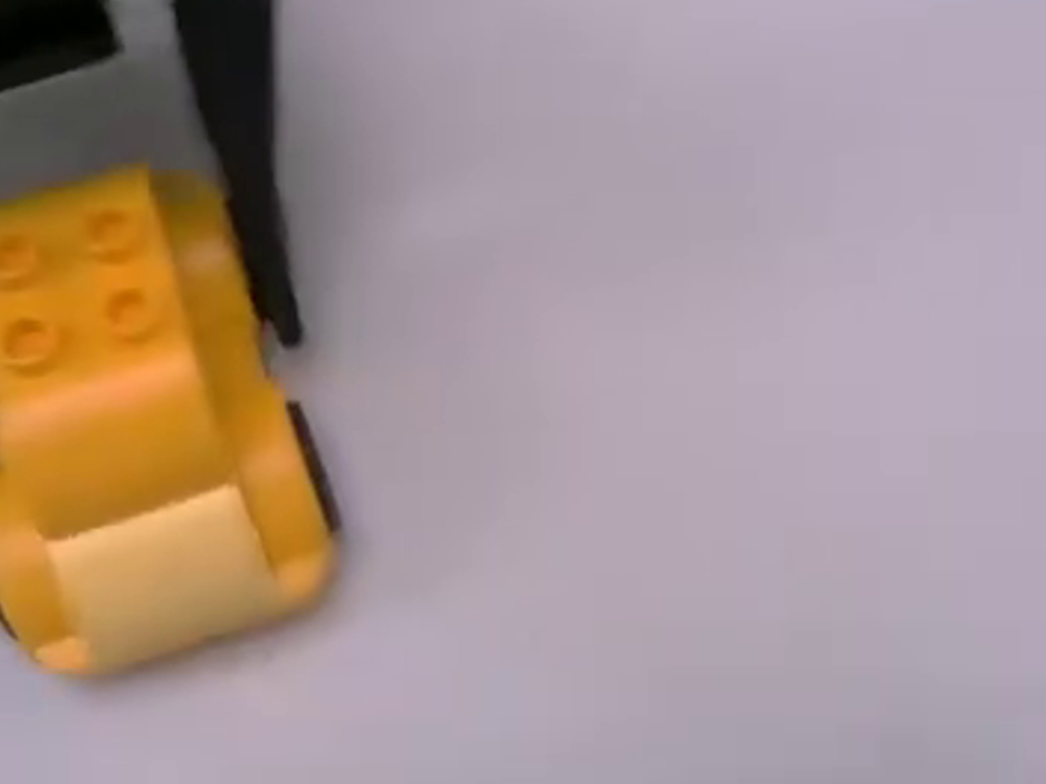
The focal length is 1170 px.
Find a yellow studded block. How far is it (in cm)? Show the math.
Location: (153, 524)
Edges: (40, 195), (190, 646)
Size in pixels = √((190 − 40)² + (646 − 195)²) = 475 px
Physical size ≈ 8.3 cm
Distance from the camera = focal length × physical size / size in pixels = 1170 × 8.3 / 475 = 20.4 cm
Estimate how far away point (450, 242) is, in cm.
26.3
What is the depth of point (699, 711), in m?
0.217
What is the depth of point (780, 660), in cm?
22.2
